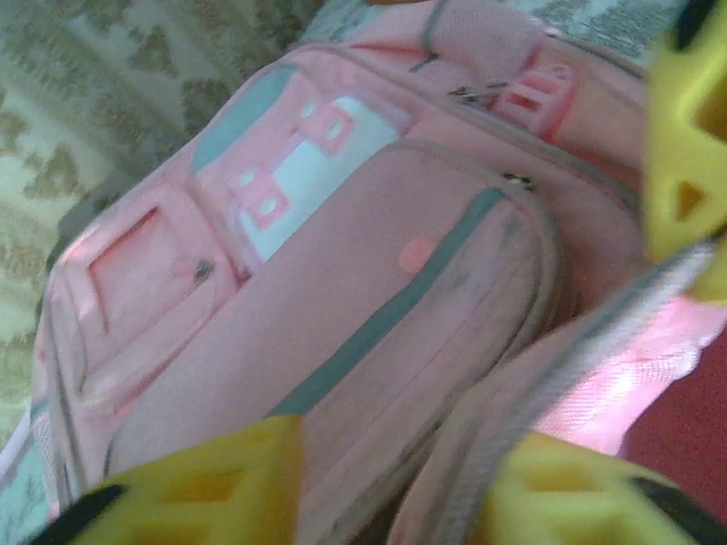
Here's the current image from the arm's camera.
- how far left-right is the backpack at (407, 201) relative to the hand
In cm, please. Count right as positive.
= 1.5
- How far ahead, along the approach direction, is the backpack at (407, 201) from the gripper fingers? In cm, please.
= 11.3
